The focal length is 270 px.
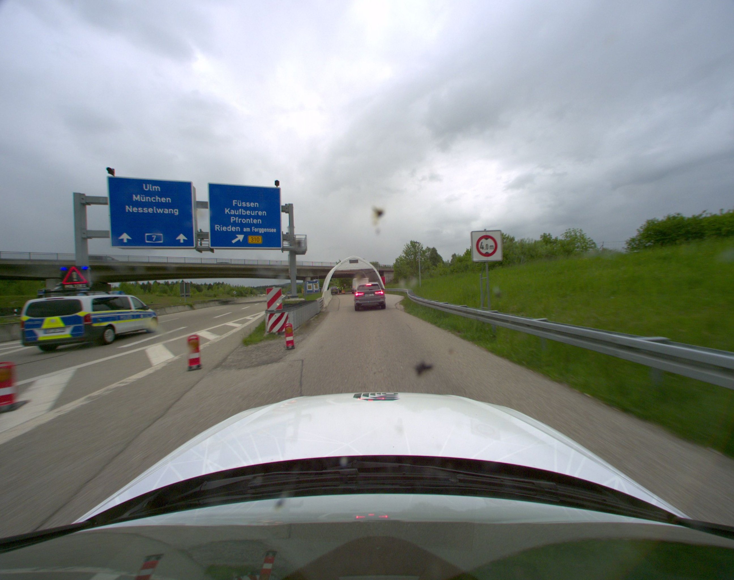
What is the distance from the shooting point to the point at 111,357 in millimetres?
7785

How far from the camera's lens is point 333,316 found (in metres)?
15.7

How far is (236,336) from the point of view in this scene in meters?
10.5

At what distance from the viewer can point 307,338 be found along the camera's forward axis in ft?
30.1

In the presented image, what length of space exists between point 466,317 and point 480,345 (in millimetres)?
2213

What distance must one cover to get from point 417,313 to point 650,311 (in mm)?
8383

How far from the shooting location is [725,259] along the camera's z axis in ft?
24.6

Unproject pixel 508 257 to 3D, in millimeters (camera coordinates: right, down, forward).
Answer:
(14336, -3254, 28921)

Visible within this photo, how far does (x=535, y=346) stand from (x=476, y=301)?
625 cm

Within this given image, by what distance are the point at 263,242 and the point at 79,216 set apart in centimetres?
1280

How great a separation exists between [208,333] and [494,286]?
43.5ft

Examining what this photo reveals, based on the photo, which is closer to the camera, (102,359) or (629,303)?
(629,303)

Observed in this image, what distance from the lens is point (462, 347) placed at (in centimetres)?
648

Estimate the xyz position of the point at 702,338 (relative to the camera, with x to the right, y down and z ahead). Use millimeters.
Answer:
(5043, 756, 4185)

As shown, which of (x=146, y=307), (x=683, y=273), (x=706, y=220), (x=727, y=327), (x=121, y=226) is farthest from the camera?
(x=121, y=226)

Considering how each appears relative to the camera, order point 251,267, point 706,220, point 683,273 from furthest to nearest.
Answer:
point 251,267 > point 706,220 > point 683,273

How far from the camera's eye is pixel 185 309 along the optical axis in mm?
37045

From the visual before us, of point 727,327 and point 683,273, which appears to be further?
point 683,273

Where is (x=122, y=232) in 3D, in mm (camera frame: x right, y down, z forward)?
(-17873, -3969, 19635)

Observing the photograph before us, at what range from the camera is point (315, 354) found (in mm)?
6625

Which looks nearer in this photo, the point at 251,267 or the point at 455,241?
the point at 455,241

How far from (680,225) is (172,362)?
2472cm

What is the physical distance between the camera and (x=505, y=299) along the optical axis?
9.67m
